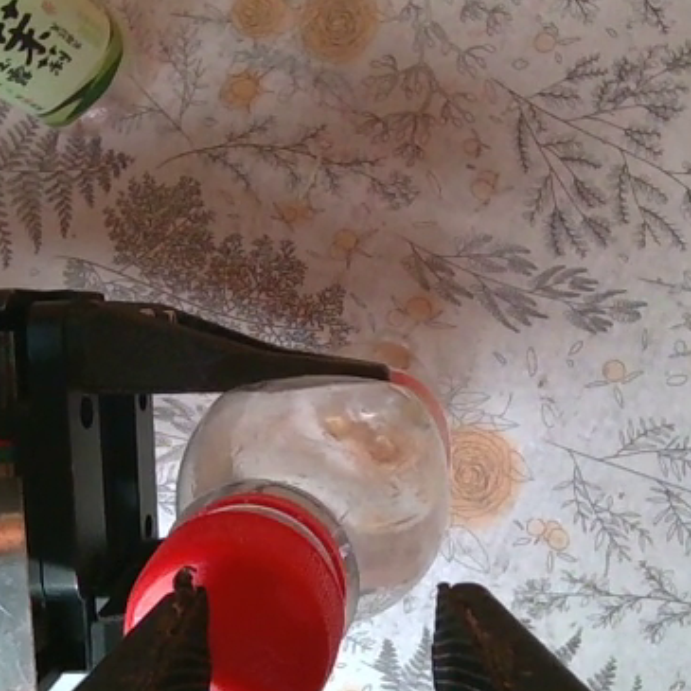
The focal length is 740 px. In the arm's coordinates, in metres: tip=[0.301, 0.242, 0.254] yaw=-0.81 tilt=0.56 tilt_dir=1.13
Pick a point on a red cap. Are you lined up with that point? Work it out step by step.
Red cap: pixel (243, 627)
Where the gripper would land: (333, 615)
Offset right in the picture ≈ -0.013 m
Offset up in the picture ≈ -0.002 m
Picture right, in the arm's axes = (cos(yaw), sin(yaw)) = (cos(-0.81), sin(-0.81)) = (0.689, -0.724)
Picture up, in the arm's axes = (-sin(yaw), cos(yaw)) = (0.724, 0.689)
Move = offset right · picture right + offset up · picture up = -0.013 · (0.689, -0.724) + (-0.002) · (0.724, 0.689) = (-0.010, 0.008) m
Goal = tip + move = (0.301, 0.242) + (-0.010, 0.008) = (0.291, 0.250) m
Length of the move = √((-0.010)² + 0.008²) = 0.013 m
Lined up (within 0.02 m)? 0.013 < 0.02, so yes
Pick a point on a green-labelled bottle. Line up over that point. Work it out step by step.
Green-labelled bottle: pixel (8, 14)
Where the gripper would land: (333, 615)
Offset right in the picture ≈ -0.149 m
Offset up in the picture ≈ 0.177 m
Picture right, in the arm's axes = (cos(yaw), sin(yaw)) = (cos(-0.81), sin(-0.81)) = (0.689, -0.724)
Picture up, in the arm's axes = (-sin(yaw), cos(yaw)) = (0.724, 0.689)
Move = offset right · picture right + offset up · picture up = -0.149 · (0.689, -0.724) + 0.177 · (0.724, 0.689) = (0.025, 0.230) m
Goal = tip + move = (0.301, 0.242) + (0.025, 0.230) = (0.326, 0.472) m
Length of the move = √(0.025² + 0.230²) = 0.231 m
Lined up before moving (within 0.02 m)? 0.231 ≥ 0.02, so no
